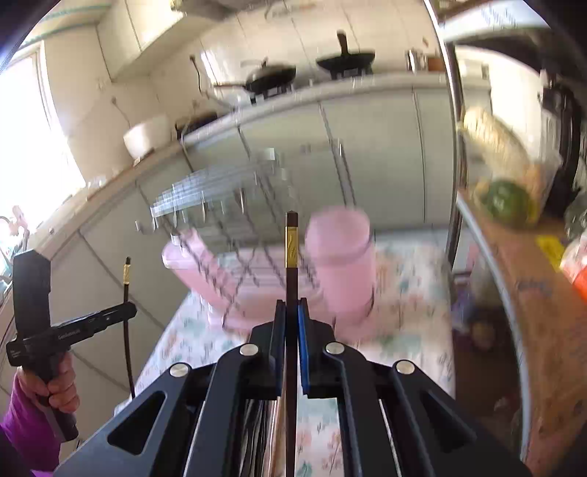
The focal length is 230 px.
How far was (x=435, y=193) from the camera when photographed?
0.896 m

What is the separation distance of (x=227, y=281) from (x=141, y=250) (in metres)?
0.730

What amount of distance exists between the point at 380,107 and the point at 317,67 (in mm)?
693

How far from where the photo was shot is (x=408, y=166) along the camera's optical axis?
85.3 cm

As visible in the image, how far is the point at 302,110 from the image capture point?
0.818 metres

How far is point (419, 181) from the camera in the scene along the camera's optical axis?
0.884 metres

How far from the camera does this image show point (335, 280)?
0.217m

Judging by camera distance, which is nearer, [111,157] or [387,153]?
[387,153]

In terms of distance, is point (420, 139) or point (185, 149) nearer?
point (420, 139)

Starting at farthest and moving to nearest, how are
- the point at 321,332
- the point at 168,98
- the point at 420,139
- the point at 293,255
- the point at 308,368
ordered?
the point at 168,98, the point at 420,139, the point at 293,255, the point at 321,332, the point at 308,368

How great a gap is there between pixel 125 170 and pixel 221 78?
0.998 metres

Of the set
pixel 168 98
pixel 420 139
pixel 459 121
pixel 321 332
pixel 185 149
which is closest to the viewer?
pixel 321 332

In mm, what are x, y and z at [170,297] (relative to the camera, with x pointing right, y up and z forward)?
(-591, -234, 961)

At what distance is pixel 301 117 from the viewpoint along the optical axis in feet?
2.750

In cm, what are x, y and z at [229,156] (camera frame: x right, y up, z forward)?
(-31.4, 46.7, 103.8)

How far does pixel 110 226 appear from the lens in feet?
2.250

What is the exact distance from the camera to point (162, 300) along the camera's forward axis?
91.5 cm

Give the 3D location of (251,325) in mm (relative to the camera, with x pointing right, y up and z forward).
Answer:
(-61, -112, 318)

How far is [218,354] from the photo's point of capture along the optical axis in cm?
32.2

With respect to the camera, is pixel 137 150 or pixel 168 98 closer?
pixel 137 150

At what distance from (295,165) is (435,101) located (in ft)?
2.319

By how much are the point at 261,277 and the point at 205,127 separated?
3.087ft

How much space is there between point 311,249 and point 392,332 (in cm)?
17.4
